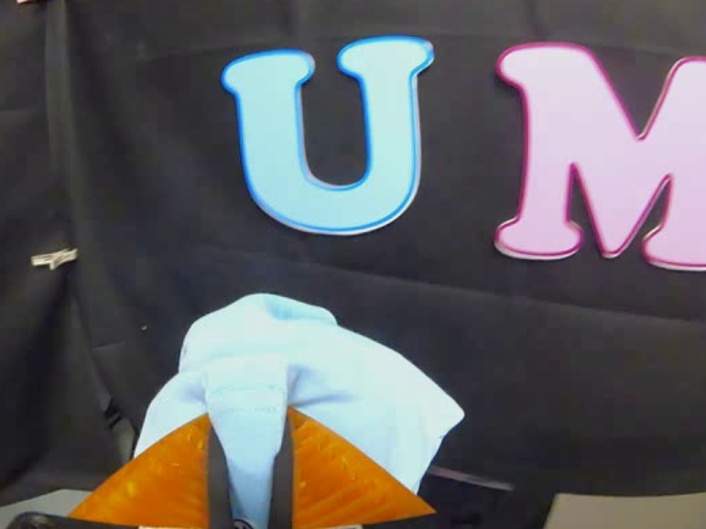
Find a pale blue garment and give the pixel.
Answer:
[312, 379]

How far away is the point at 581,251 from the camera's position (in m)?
0.54

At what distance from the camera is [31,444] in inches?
32.83

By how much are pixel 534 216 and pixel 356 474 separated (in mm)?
523

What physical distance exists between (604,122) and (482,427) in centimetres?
56.0

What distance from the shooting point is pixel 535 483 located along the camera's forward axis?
68.6cm

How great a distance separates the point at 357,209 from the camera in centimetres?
64.8

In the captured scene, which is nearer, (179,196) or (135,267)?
(179,196)

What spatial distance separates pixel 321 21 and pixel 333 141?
8.18 inches

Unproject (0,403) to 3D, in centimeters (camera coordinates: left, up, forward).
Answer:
(78.5, -40.6, 74.8)

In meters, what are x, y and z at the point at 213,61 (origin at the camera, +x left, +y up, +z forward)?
(0.217, 0.385, 0.636)

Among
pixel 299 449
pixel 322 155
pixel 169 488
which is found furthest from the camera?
pixel 322 155

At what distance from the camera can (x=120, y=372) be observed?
94.6cm

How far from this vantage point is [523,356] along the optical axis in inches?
24.51

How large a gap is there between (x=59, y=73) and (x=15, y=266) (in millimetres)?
511

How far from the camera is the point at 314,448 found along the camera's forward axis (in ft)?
0.38

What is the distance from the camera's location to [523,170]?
0.54m

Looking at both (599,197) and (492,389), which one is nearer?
(599,197)
